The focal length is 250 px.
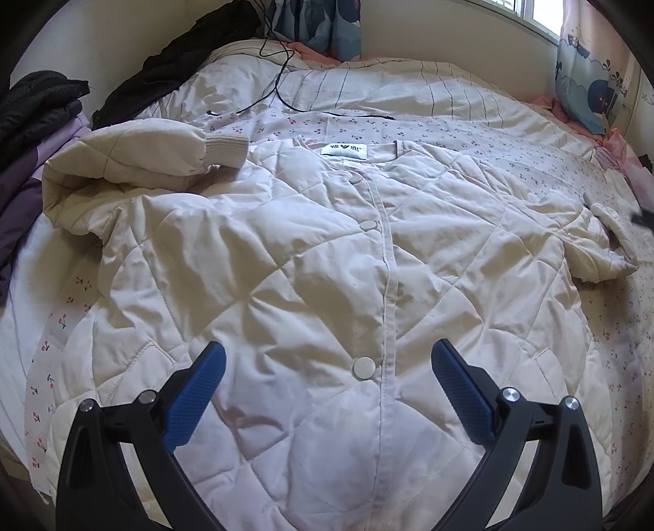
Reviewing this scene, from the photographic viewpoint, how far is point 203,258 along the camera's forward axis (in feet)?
0.562

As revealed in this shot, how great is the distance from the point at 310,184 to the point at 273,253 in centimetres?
13.6

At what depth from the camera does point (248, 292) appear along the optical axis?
6.79 inches

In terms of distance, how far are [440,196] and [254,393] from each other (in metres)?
0.268

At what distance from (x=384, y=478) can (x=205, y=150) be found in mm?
305

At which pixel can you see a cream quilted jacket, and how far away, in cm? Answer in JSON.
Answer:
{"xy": [319, 262], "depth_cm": 17.6}

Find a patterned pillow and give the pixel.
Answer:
[589,86]

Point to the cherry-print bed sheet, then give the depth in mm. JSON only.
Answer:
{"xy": [511, 135], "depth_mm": 454}

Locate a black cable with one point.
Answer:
(277, 88)

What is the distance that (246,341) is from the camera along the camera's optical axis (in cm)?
15.9

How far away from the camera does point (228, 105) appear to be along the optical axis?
462mm

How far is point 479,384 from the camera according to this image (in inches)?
2.87

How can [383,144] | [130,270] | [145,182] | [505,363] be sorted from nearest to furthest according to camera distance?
[505,363] → [130,270] → [145,182] → [383,144]

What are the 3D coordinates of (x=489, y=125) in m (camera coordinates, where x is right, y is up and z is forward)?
(0.419, 0.387, 0.469)

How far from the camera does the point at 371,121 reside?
43.7cm

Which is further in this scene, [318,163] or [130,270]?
[318,163]

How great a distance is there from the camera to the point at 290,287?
0.172 meters

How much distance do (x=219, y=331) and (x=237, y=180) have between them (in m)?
0.193

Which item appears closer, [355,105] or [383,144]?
[383,144]

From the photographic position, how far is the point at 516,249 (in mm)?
203

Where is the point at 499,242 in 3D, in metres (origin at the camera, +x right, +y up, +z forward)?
(0.171, 0.032, 0.207)
